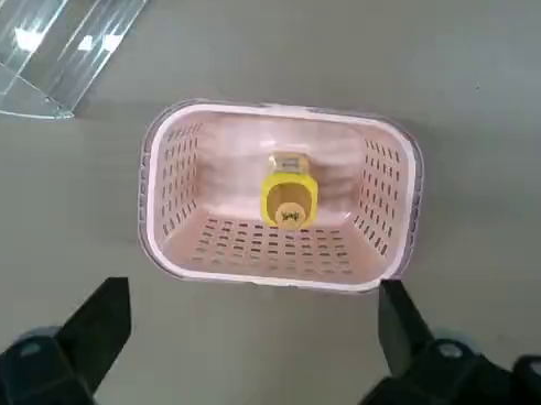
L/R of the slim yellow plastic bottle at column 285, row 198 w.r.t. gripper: right
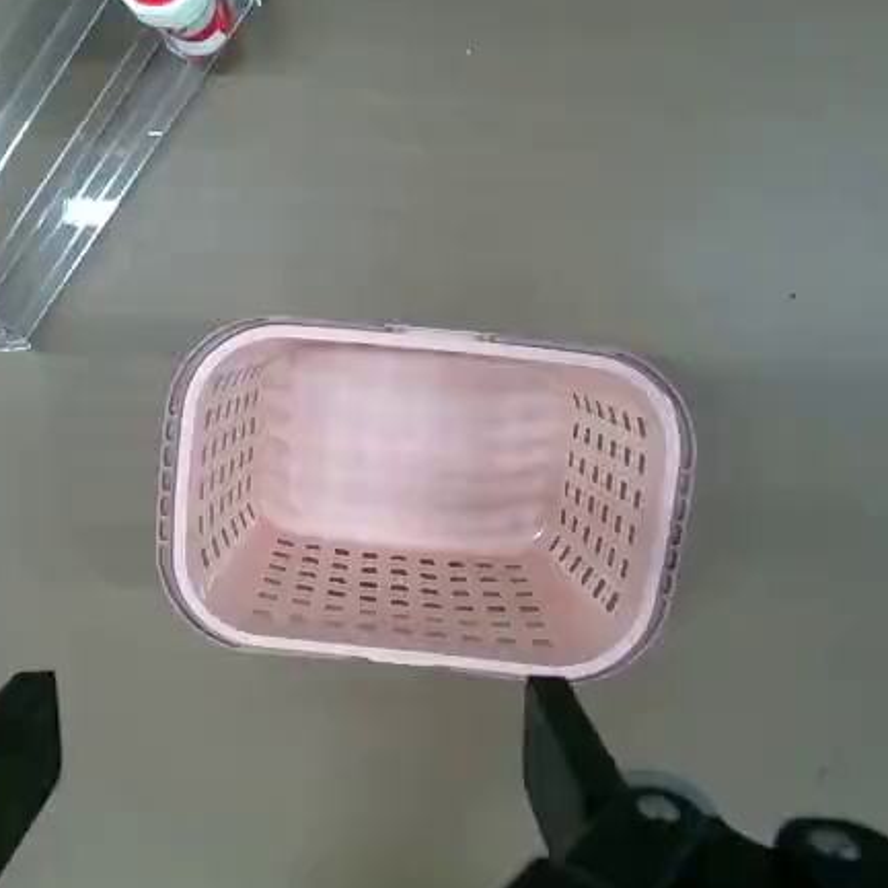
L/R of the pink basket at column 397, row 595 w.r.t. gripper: right
